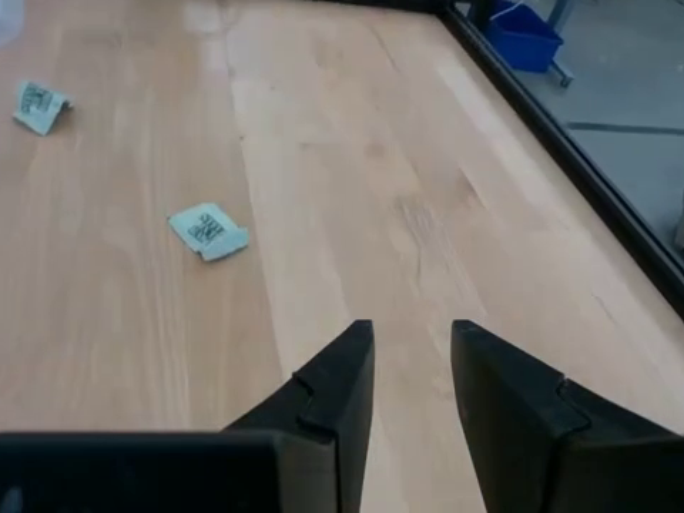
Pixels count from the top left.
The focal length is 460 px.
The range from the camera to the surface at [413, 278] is 30.9 centimetres.
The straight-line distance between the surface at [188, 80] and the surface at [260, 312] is 25.4 centimetres.
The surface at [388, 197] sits 36.0 centimetres from the camera.
